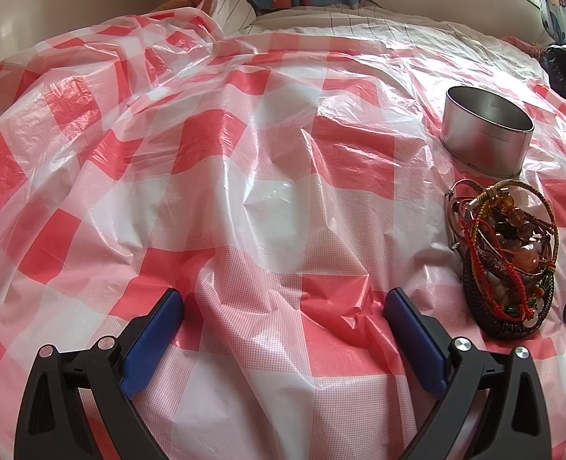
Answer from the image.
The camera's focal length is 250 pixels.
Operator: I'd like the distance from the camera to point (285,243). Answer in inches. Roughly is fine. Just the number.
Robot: 5
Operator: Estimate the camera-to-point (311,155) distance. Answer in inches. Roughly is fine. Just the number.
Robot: 6
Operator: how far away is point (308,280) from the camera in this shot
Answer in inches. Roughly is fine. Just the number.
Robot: 4
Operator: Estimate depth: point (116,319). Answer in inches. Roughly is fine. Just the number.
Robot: 4
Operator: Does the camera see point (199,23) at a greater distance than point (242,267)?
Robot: Yes
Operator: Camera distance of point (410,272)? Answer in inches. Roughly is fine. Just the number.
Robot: 4
